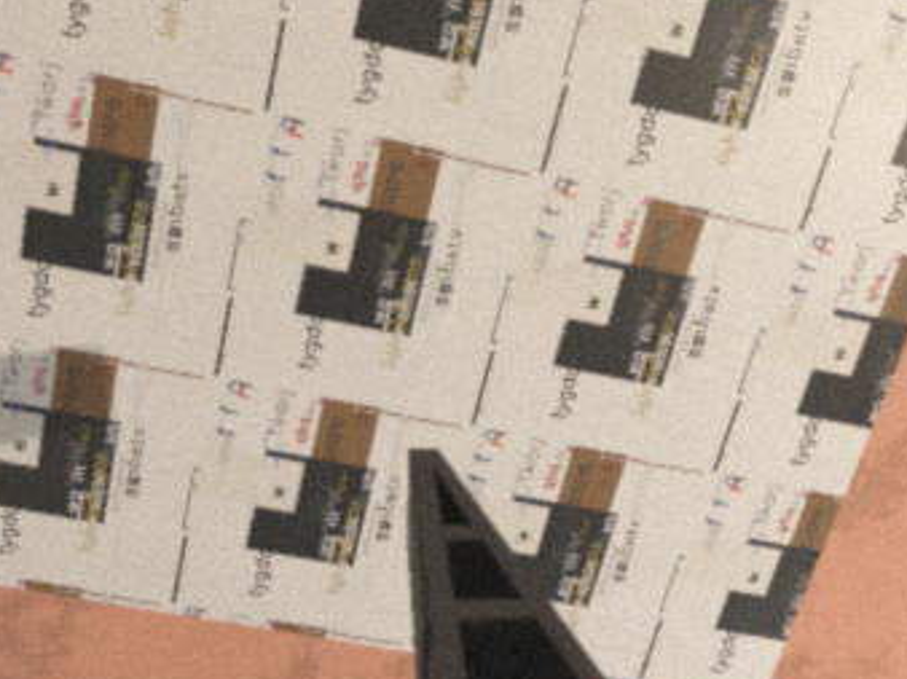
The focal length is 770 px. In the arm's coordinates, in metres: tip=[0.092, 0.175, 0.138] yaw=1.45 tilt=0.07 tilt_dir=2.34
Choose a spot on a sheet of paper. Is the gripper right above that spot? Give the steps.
Sheet of paper: pixel (323, 199)
Going straight down, the gripper lands at: (242, 355)
Gap right in the picture ≈ 0.021 m
Gap up in the picture ≈ 0.040 m
Picture right, in the arm's axes = (cos(yaw), sin(yaw)) = (cos(1.45), sin(1.45)) = (0.121, 0.993)
Picture up, in the arm's axes = (-sin(yaw), cos(yaw)) = (-0.993, 0.121)
Move = gap right * picture right + gap up * picture up = 0.021 * (0.121, 0.993) + 0.040 * (-0.993, 0.121) = (-0.037, 0.026) m
New position = tip + move = (0.092, 0.175) + (-0.037, 0.026) = (0.055, 0.201) m
Length of the move = sqrt((-0.037)^2 + 0.026^2) = 0.045 m
Lined up (within 0.02 m)? 0.045 >= 0.02, so no
